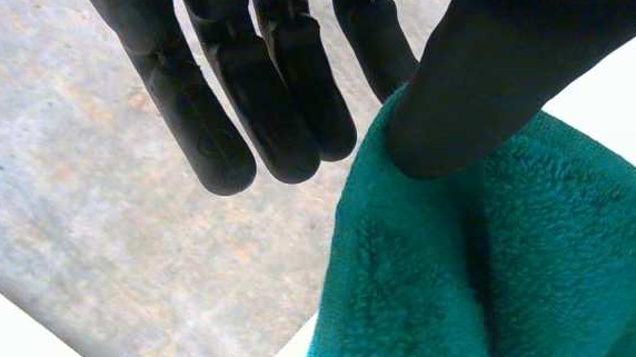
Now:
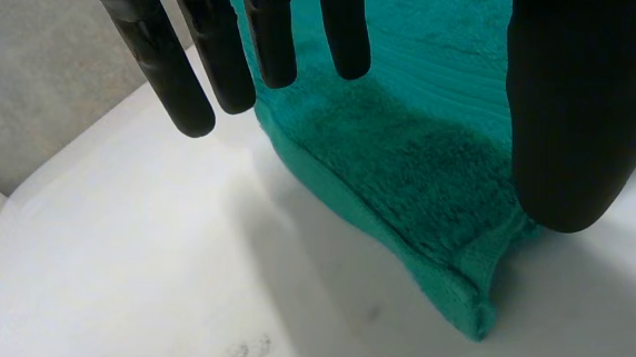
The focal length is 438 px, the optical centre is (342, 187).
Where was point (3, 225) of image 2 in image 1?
out of view
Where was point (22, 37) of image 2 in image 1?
[214, 300]
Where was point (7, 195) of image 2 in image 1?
out of view
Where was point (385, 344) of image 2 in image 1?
out of view
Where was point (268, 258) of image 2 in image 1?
out of view
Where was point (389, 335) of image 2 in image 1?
out of view
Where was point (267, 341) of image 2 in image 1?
out of view
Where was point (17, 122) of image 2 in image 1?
out of view
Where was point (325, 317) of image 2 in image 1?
out of view
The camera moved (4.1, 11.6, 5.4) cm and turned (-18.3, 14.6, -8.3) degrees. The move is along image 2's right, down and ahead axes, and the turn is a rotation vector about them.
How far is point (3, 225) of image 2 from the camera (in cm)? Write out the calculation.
In image 1: out of view, so can't triangulate
Estimated depth ≈ 48.7 cm
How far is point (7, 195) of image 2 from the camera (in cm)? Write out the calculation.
In image 1: out of view, so can't triangulate
Estimated depth ≈ 59.6 cm
